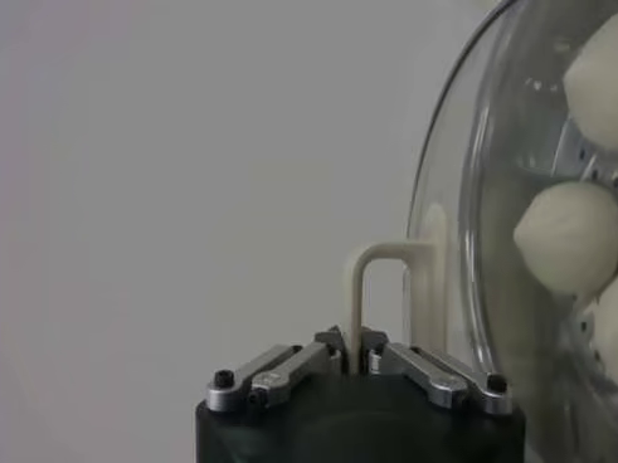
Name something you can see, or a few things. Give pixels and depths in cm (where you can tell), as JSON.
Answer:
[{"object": "baozi", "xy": [572, 238], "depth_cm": 23.1}, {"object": "glass", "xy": [482, 189]}]

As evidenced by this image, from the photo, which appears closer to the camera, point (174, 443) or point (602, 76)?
point (602, 76)

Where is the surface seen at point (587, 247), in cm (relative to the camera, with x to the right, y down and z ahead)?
(15.8, 0.9, 22.5)

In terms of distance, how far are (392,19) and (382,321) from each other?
402 millimetres

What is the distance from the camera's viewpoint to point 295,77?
551mm

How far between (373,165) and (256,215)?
16.5 cm

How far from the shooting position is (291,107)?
1.798 feet

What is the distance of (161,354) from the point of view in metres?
0.527

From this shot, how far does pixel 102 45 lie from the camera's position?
54.5 cm

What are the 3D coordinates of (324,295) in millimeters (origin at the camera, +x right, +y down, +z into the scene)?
(20, 81, 529)

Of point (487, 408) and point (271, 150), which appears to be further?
point (271, 150)

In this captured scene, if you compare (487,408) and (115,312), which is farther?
(115,312)

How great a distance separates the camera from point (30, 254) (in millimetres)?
532

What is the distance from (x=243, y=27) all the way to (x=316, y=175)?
0.734 ft

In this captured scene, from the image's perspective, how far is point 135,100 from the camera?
54.2 centimetres

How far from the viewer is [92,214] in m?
0.535

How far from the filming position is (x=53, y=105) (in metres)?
0.542

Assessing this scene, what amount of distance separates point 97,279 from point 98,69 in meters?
0.268
